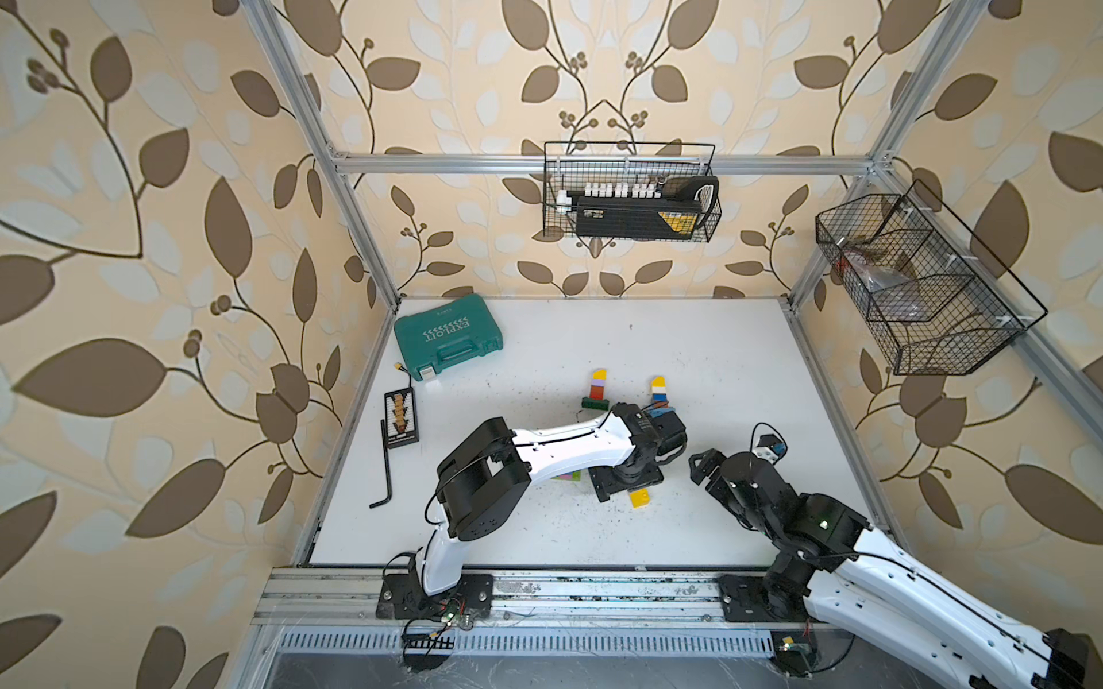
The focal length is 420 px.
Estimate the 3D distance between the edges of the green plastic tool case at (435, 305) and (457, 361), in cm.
17.3
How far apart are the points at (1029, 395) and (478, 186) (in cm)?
106.6
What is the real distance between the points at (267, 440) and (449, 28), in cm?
81.3
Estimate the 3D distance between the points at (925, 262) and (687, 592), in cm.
74.2
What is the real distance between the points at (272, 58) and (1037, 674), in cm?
134.9
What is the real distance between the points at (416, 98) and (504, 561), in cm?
92.3
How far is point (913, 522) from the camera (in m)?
0.85
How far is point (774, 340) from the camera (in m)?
1.14
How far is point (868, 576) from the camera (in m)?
0.49
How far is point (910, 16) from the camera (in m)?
0.74
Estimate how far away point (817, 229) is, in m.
0.89
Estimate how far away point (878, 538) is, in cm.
51.8
